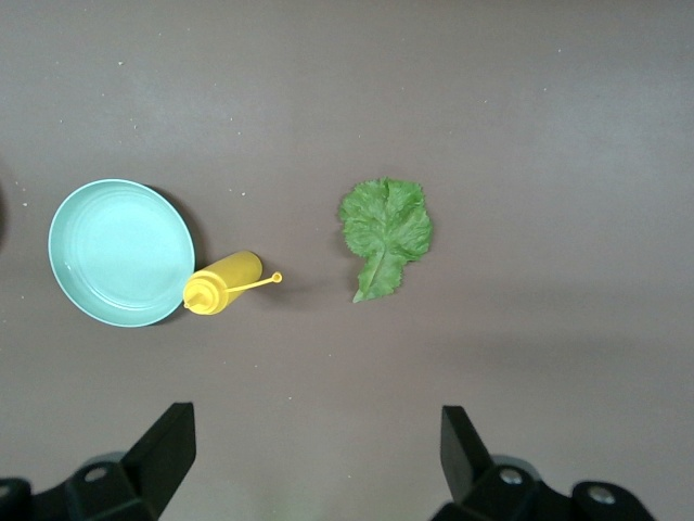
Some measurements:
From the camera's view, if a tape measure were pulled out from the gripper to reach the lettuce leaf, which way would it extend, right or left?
right

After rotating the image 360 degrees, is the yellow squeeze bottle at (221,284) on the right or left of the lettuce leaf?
left

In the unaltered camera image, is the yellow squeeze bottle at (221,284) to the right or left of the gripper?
left

